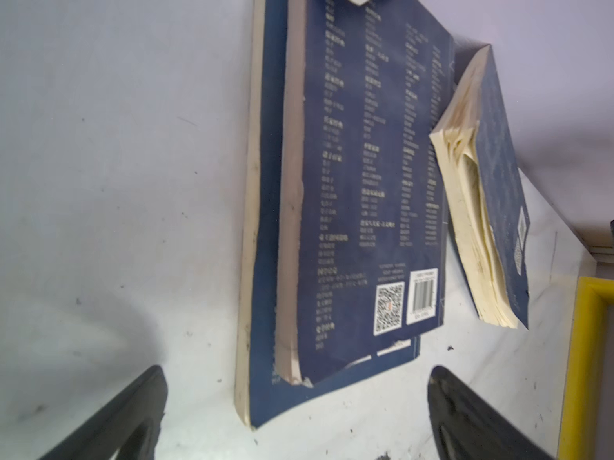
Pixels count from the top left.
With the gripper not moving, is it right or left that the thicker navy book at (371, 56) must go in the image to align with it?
left

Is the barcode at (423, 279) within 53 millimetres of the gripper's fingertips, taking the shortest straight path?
No

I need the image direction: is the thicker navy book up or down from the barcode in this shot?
up

